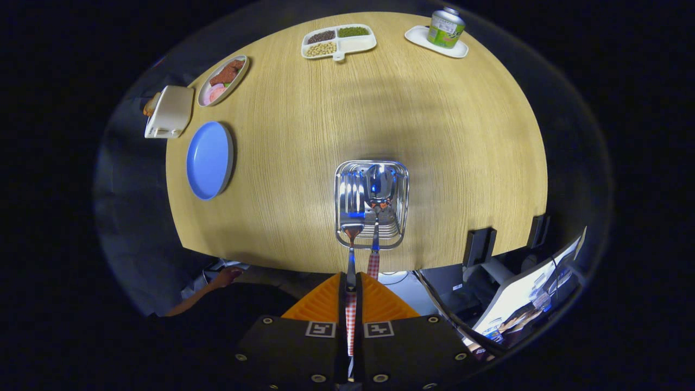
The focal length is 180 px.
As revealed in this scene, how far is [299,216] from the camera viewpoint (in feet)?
1.02

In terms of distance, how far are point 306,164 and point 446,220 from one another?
0.26 meters

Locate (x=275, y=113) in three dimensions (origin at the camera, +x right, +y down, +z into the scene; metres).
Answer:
(-0.146, -0.196, 0.278)

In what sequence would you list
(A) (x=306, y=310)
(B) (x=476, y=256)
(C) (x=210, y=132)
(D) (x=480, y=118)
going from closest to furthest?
(A) (x=306, y=310) → (D) (x=480, y=118) → (B) (x=476, y=256) → (C) (x=210, y=132)

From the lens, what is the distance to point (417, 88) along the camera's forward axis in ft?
0.74

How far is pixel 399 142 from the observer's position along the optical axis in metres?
0.26

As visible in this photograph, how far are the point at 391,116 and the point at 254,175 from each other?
0.28 metres

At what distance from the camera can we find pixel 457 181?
250mm

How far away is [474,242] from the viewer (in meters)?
0.25

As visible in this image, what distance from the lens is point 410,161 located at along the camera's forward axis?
0.849 ft

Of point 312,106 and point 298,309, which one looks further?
point 312,106

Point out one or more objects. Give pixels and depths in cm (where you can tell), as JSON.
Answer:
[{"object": "empty blue plate", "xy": [209, 159], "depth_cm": 32.3}, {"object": "wire cutlery holder", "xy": [394, 226]}, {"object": "white divided tray", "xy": [339, 41]}, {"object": "pale wooden tabletop", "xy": [435, 125], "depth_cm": 23.8}, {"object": "white saucer", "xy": [429, 41]}]

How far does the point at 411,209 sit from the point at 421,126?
15.6cm

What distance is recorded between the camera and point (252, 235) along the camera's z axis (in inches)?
13.68

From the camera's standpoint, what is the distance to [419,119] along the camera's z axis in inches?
9.48

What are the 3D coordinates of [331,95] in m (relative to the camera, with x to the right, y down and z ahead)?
(-0.035, -0.214, 0.255)

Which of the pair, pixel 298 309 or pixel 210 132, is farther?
pixel 210 132

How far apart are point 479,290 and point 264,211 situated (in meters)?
1.00
